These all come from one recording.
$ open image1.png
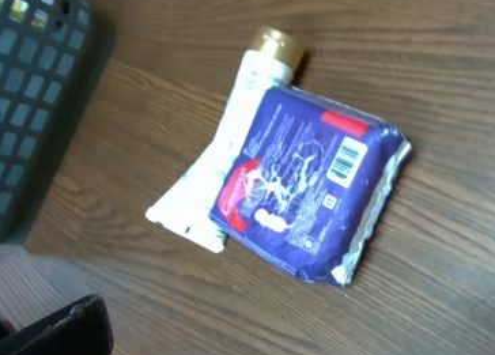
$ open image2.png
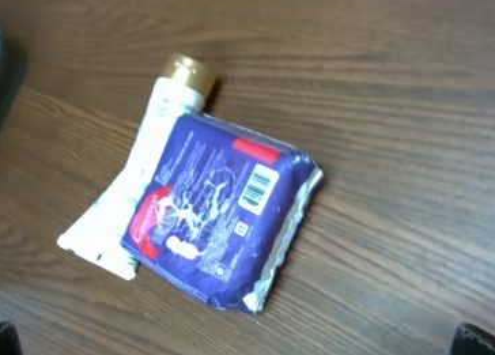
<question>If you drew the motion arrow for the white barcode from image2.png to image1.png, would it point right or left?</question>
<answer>Right.</answer>
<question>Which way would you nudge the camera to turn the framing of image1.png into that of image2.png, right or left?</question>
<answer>Right.</answer>
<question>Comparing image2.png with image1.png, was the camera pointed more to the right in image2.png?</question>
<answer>Yes.</answer>
